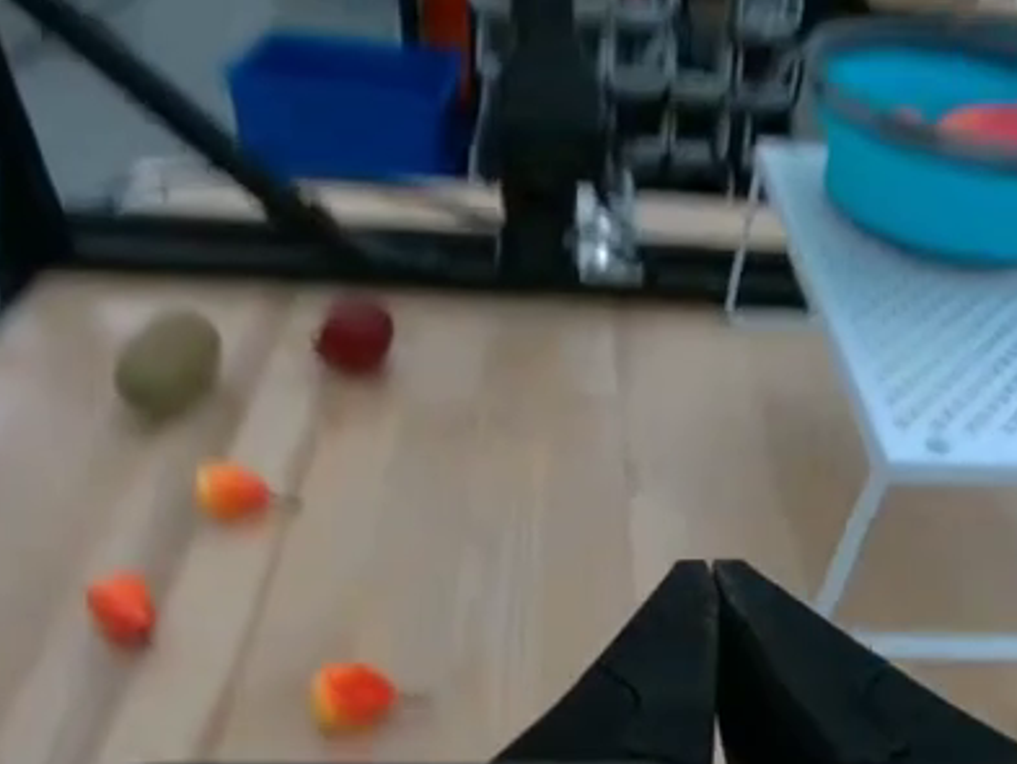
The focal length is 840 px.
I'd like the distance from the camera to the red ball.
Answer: 0.536 meters
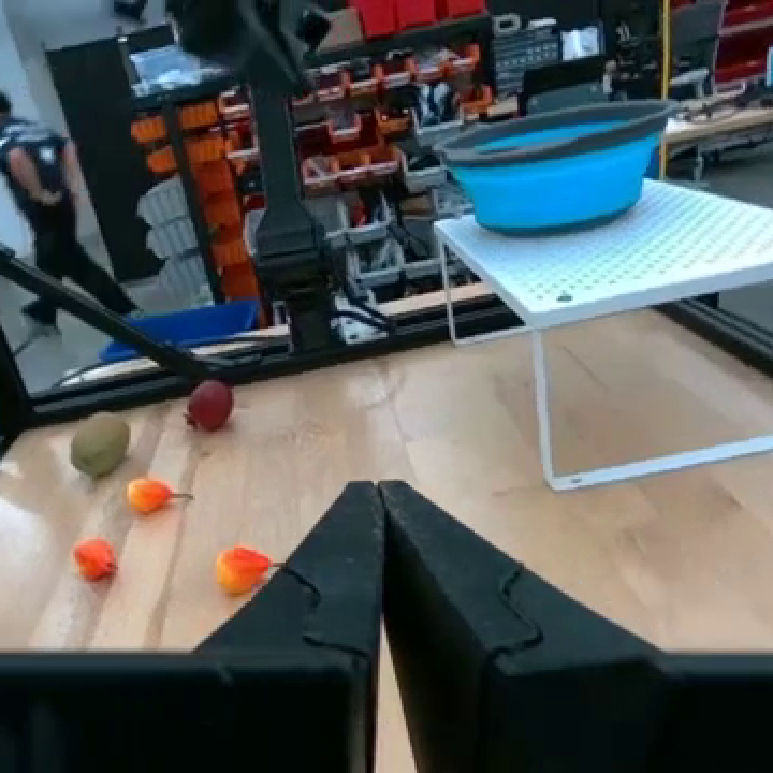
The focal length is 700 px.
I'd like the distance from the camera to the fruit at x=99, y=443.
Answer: 0.654 meters
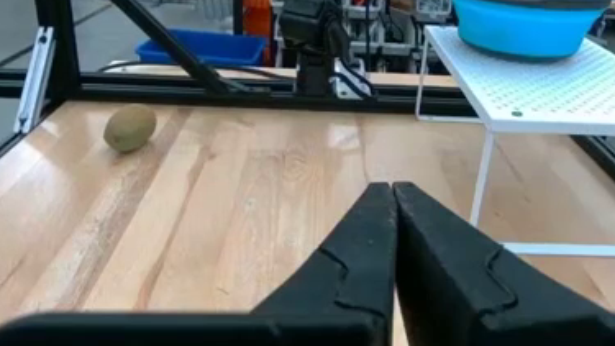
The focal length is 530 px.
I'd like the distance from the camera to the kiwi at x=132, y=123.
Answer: 0.625 meters
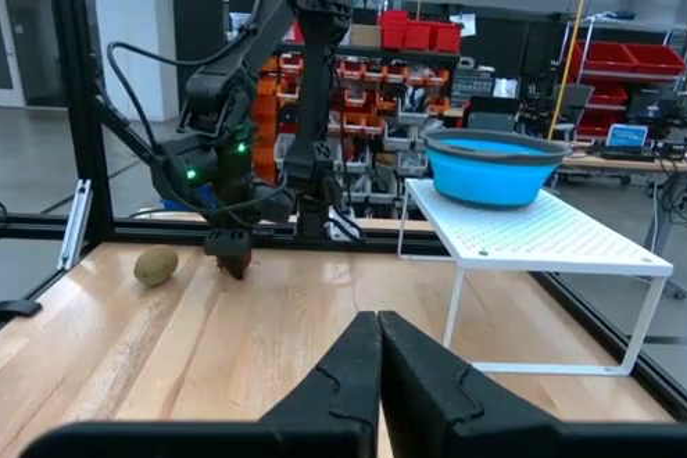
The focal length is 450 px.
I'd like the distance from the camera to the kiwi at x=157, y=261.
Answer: 0.625 meters
